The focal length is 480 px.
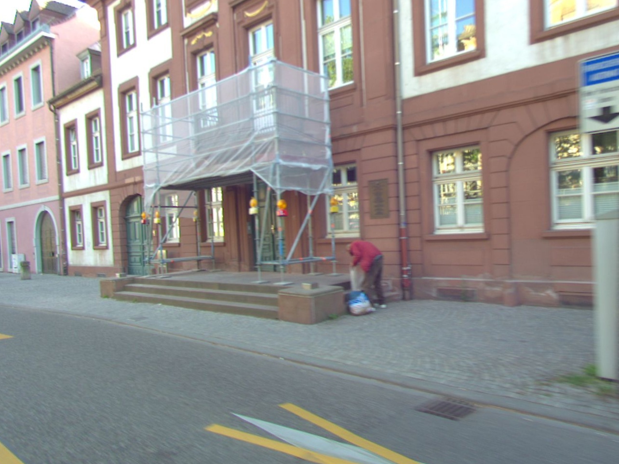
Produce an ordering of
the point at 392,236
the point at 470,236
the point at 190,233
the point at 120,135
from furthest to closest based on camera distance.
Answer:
the point at 120,135 > the point at 190,233 > the point at 392,236 > the point at 470,236

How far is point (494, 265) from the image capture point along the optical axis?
8.68 meters

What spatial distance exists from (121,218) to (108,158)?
7.96ft

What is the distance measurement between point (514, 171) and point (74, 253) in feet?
67.9

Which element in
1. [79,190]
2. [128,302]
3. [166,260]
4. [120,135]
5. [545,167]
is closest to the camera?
[545,167]

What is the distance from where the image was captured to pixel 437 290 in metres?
9.52

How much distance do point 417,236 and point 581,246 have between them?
3.19m

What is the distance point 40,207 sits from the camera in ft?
84.2

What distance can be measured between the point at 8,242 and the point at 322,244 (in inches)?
968

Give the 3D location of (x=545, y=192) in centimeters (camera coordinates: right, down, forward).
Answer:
(409, -66, 796)

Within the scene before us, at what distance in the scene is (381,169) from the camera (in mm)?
10161

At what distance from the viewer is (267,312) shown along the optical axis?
8.96m

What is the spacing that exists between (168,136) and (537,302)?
9619 mm

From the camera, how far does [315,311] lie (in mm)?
8141

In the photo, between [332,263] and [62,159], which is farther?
[62,159]

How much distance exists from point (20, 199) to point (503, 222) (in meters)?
26.8

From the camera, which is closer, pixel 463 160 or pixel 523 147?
pixel 523 147

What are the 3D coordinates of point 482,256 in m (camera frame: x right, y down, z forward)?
(3.29, 0.45, 8.87)

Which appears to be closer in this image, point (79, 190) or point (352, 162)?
point (352, 162)

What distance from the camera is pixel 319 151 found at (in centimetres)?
1115

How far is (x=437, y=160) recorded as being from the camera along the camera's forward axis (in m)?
9.80

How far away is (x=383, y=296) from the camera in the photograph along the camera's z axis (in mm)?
9042

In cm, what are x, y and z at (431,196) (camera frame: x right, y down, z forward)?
(251, -70, 967)
